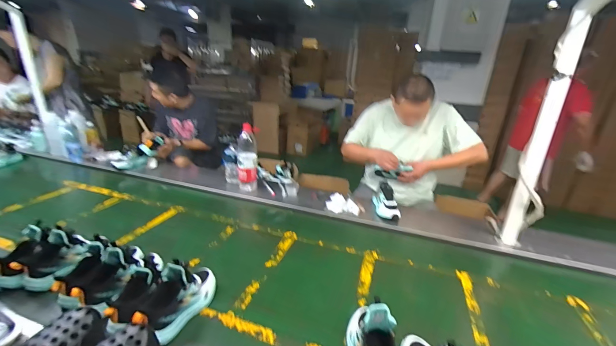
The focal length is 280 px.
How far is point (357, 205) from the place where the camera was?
1.209 metres

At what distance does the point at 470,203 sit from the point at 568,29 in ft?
3.524

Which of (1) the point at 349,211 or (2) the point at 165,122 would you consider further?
(2) the point at 165,122

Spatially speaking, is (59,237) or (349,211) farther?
(349,211)

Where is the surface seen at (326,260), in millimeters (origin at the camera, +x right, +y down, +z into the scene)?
(62, 292, 941)

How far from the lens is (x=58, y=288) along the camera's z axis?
2.163 ft

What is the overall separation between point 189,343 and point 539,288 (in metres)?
1.008

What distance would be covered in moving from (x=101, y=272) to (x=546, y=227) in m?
2.446

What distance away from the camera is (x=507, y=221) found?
1.038 metres

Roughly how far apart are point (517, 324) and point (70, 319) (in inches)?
38.54

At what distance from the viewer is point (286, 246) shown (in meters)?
0.990

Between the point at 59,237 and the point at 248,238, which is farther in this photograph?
the point at 248,238

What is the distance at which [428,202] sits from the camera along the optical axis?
4.989ft

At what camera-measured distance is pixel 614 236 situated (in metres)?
1.746

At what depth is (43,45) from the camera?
1.545m

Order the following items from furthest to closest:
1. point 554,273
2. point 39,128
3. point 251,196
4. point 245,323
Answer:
point 39,128, point 251,196, point 554,273, point 245,323

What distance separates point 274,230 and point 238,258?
0.573 feet

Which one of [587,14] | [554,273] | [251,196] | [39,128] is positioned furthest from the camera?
[39,128]

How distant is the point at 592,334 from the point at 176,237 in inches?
47.65

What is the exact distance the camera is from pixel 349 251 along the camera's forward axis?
0.979m

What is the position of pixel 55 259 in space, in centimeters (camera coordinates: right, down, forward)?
(-66.3, 22.7, 74.2)

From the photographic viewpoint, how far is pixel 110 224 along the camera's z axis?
110.2 centimetres

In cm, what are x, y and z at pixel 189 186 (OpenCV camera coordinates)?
(-58.2, 6.4, 138.7)
